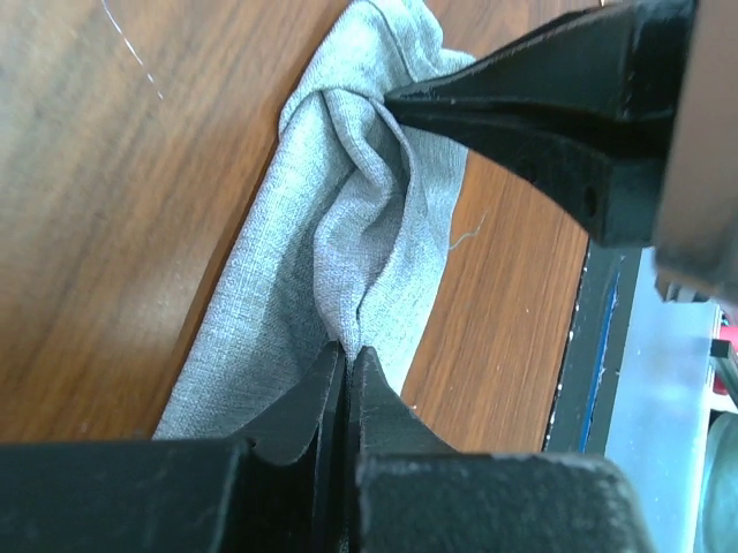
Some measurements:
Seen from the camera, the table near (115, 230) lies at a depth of thirteen centimetres.
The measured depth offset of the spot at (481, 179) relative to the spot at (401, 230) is nine centimetres.
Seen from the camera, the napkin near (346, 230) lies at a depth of sixteen centimetres.
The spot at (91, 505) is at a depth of three centimetres.
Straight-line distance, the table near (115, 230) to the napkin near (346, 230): seven centimetres.
